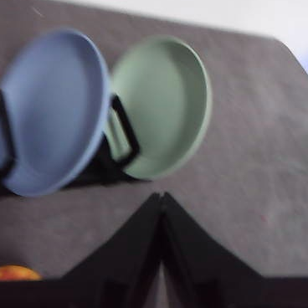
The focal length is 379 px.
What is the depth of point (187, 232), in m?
0.098
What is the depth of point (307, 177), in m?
0.772
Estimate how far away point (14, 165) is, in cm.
43.9
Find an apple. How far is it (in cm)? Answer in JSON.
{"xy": [10, 272], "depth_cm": 37.2}
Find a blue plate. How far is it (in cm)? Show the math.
Pixel: (49, 112)
Opposite edges: (24, 196), (75, 31)
Apparent size = √((75 − 24)² + (196 − 31)²) = 173 px
Real size ≈ 19.7 cm
Depth = focal length × real size / apparent size = 379 × 19.7 / 173 = 43.2 cm
